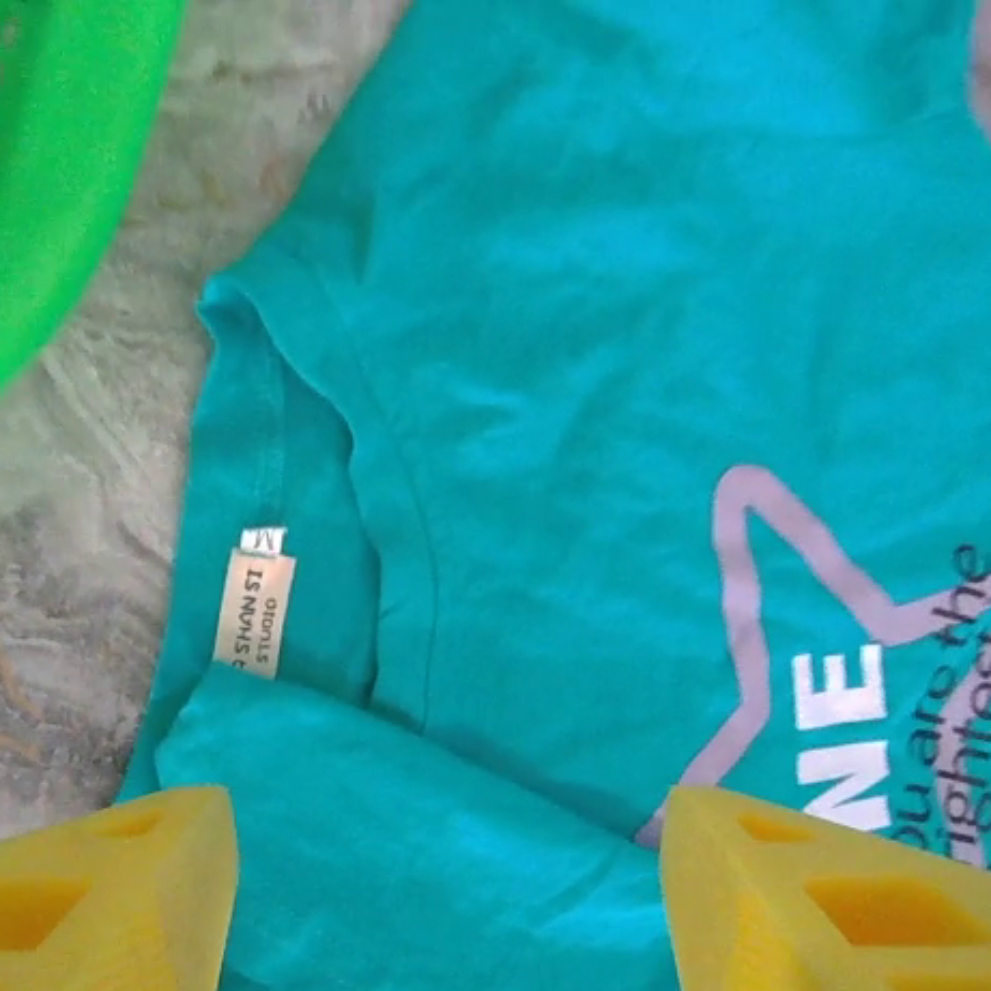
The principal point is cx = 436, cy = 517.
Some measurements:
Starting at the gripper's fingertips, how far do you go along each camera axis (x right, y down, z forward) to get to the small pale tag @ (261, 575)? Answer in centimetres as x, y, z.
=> (-4.5, -2.1, 11.9)
